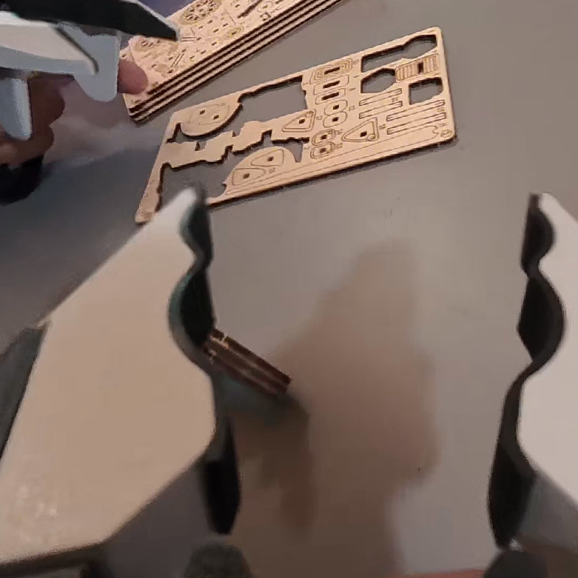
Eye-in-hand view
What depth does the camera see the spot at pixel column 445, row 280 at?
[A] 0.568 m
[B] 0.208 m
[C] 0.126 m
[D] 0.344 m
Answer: B
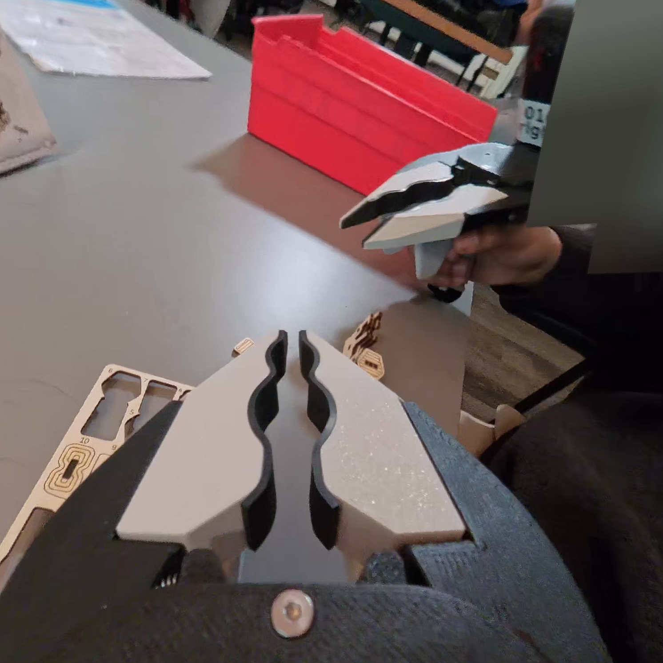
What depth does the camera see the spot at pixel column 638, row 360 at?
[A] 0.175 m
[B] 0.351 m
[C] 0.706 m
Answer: B
